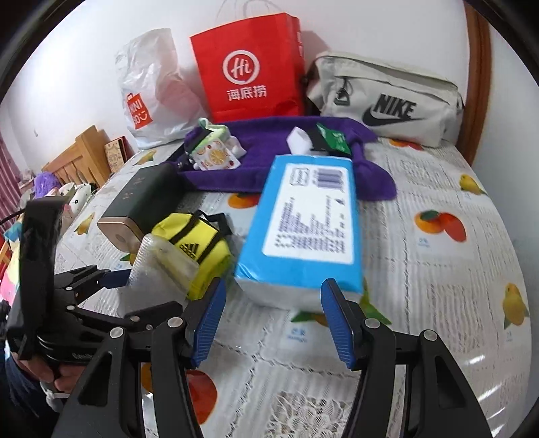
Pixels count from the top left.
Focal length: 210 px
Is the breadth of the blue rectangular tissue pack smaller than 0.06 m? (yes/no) No.
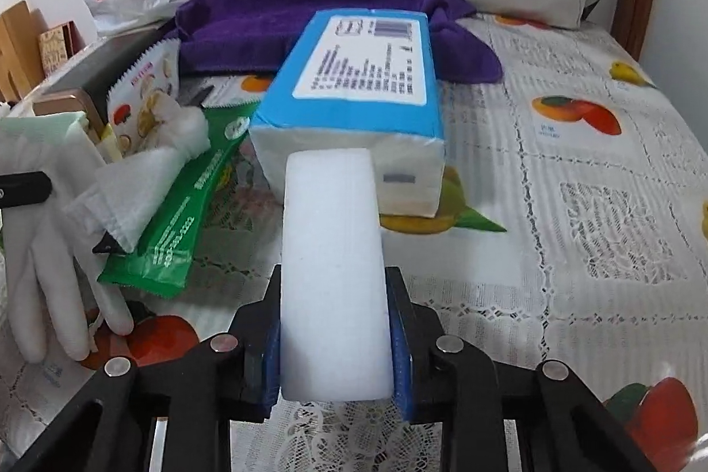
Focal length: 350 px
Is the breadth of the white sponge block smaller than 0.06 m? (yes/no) Yes.
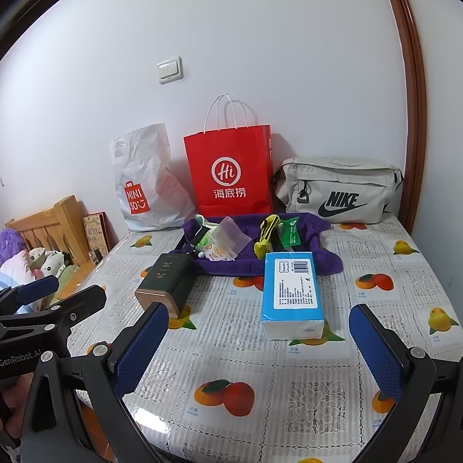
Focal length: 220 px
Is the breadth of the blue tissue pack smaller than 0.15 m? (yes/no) Yes.
